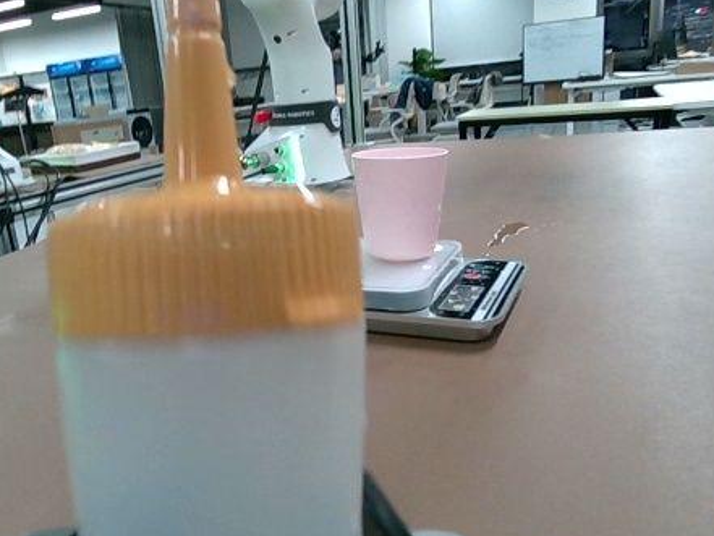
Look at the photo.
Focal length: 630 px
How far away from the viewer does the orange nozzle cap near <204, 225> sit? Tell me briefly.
Looks like 9.0 centimetres.

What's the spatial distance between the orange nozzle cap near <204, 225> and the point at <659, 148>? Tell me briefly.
Close to 135.5 centimetres.

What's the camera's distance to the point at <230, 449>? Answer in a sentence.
It's about 9.2 centimetres away.

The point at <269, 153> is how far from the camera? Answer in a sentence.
That's 107.8 centimetres.

